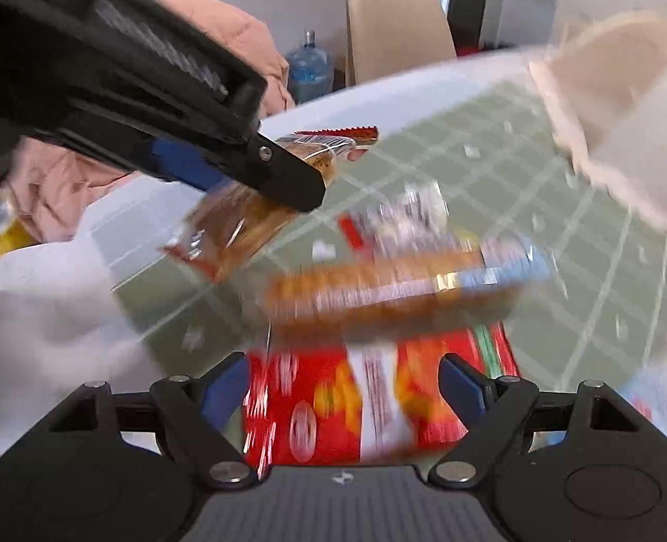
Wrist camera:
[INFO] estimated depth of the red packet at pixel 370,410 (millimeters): 172
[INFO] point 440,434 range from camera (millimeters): 161
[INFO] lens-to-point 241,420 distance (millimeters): 174
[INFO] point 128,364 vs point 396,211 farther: point 396,211
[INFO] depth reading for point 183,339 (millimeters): 205
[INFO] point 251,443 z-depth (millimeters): 166
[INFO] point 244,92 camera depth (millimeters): 82
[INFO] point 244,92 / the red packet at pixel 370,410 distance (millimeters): 145
